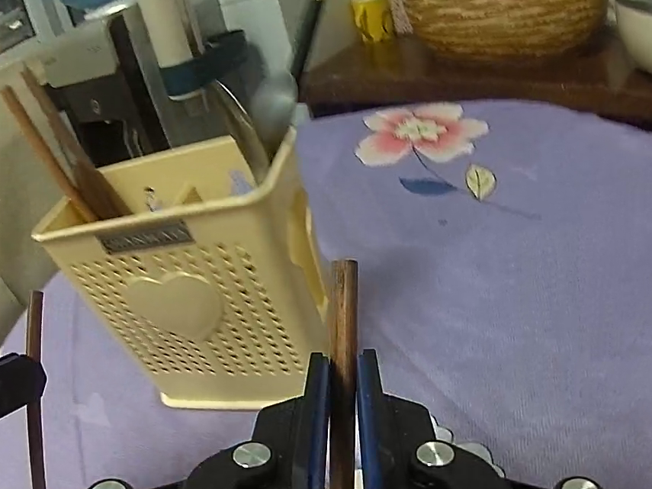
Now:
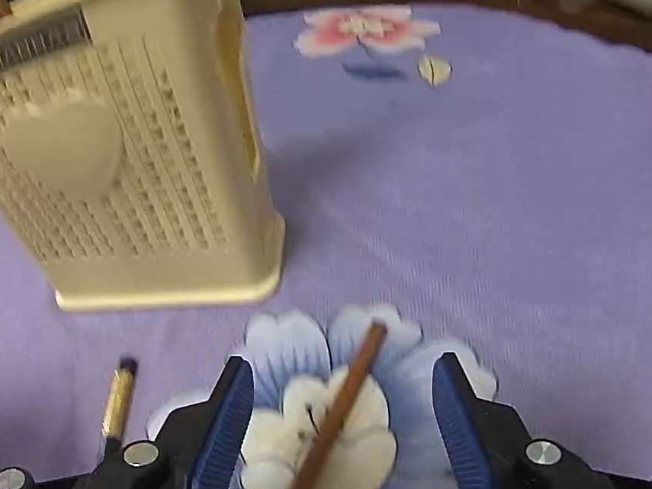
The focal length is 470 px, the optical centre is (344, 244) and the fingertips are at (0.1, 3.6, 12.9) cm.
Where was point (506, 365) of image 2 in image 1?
[513, 462]
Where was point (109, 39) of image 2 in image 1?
[208, 243]
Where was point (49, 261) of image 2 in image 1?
[158, 372]
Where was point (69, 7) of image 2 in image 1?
[174, 218]
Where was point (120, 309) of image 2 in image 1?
[217, 409]
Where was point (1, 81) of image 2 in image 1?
[121, 258]
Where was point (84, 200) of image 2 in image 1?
[190, 339]
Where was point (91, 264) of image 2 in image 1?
[194, 377]
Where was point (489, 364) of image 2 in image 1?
[500, 461]
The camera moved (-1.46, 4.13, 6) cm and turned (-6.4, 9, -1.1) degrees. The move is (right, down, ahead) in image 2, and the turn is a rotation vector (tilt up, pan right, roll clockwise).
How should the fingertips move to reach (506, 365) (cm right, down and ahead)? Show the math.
Match in image 1: (513, 462)
Lens distortion: too large to triangulate
Depth ≈ 17.8 cm
Right of the camera ≈ 6.6 cm
Down from the camera ≈ 4.9 cm
From the fingertips = (right, down, depth) - fingertips = (6.6, 4.9, 17.8) - (0.1, 3.6, 12.9) = (6.5, 1.3, 4.9) cm
Would the fingertips close on that exact spot? no
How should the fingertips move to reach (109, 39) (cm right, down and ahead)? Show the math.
Match in image 1: (208, 243)
Lens distortion: too large to triangulate
Depth ≈ 12.6 cm
Right of the camera ≈ -7.5 cm
Down from the camera ≈ -6.6 cm
From the fingertips = (right, down, depth) - fingertips = (-7.5, -6.6, 12.6) - (0.1, 3.6, 12.9) = (-7.6, -10.2, -0.3) cm
Would the fingertips close on that exact spot? no
